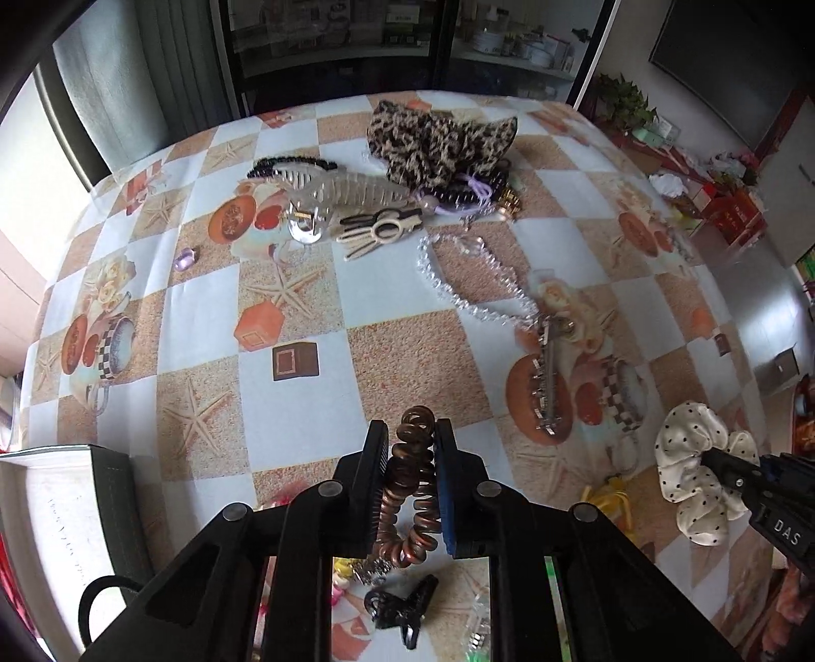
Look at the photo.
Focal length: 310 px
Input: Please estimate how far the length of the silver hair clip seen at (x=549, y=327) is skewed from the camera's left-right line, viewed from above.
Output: ~70°
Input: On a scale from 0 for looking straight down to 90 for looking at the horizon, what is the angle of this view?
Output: ~26°
